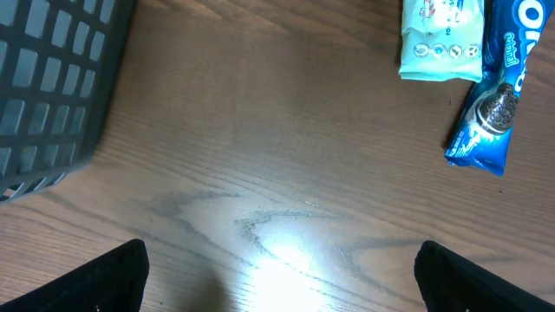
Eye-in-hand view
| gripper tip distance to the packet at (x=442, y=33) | 268 mm |
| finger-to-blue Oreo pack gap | 301 mm |
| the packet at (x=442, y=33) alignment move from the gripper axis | right 152 mm and up 61 mm |
